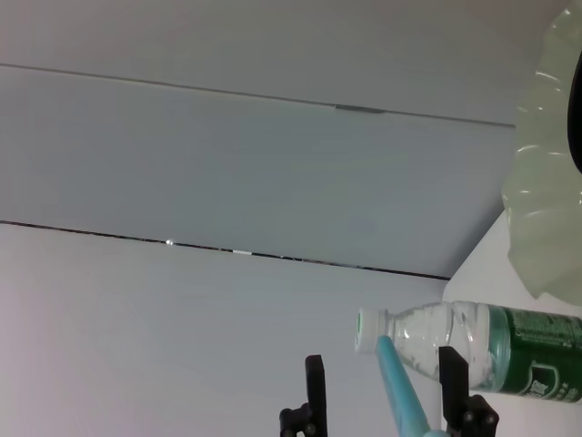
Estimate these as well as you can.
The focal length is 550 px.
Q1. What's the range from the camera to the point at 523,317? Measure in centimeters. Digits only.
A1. 37

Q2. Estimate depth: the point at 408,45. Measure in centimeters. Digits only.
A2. 46

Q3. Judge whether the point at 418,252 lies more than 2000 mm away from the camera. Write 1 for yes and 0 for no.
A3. 0

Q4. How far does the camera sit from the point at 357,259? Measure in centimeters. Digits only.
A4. 86

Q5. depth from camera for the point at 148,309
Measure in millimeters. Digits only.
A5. 850

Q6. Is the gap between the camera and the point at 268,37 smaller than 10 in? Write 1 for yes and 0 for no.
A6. 0

